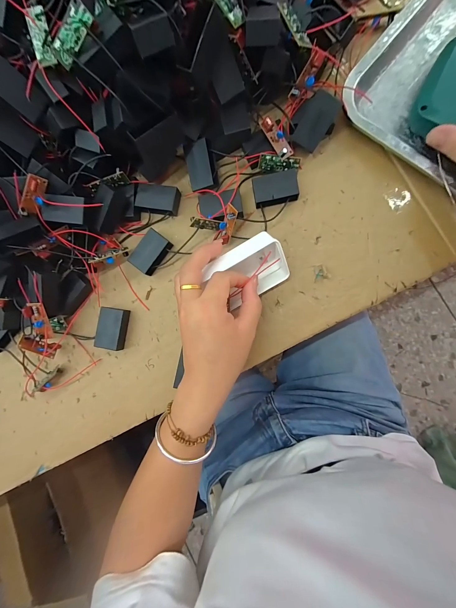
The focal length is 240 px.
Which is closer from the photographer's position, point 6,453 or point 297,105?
point 297,105

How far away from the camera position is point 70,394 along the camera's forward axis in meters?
0.301

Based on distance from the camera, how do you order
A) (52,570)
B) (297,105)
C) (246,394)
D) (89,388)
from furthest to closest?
(52,570), (246,394), (89,388), (297,105)

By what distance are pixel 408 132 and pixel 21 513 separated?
1.463 m

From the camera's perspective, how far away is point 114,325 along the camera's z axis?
0.281 metres

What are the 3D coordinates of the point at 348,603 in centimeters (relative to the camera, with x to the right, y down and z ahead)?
(7.4, 18.3, 14.9)

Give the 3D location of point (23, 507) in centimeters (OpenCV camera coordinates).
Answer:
(-73.2, 72.8, 87.3)

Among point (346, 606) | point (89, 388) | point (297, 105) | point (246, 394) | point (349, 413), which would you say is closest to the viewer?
point (346, 606)

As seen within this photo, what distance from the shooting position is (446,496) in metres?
0.197

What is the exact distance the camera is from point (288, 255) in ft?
0.905

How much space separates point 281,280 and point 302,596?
0.785 ft

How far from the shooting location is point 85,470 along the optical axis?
902mm

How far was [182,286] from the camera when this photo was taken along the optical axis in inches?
8.36

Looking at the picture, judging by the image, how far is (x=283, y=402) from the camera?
399mm

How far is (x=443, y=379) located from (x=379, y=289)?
3.420 ft

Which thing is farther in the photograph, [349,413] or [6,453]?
[349,413]

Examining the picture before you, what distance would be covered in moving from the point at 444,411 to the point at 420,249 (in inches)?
43.16

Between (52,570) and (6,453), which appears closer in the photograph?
(6,453)

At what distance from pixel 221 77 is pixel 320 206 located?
0.160m

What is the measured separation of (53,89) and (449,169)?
376 mm

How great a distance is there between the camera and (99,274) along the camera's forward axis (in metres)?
0.301

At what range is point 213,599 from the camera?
0.174 m

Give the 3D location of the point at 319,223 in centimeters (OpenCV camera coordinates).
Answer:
(10.2, -9.0, 27.2)
